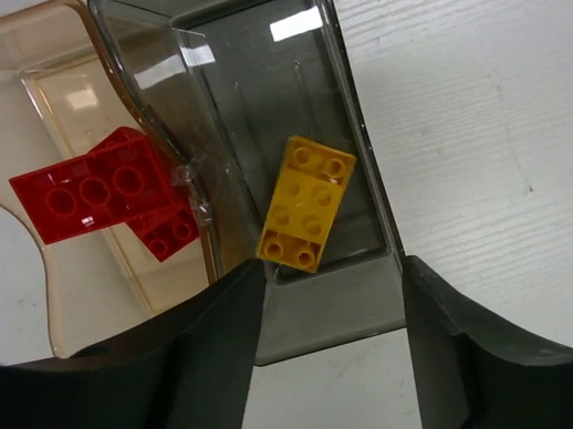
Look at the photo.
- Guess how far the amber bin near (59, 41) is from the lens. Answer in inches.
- 7.3 inches.
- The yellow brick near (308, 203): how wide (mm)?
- 31 millimetres.
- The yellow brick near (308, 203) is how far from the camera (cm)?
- 20.6 centimetres.
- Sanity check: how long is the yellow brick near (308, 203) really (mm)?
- 60 millimetres.
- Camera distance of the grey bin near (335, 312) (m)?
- 0.211 metres.
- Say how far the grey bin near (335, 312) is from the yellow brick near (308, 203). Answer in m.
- 0.054 metres.
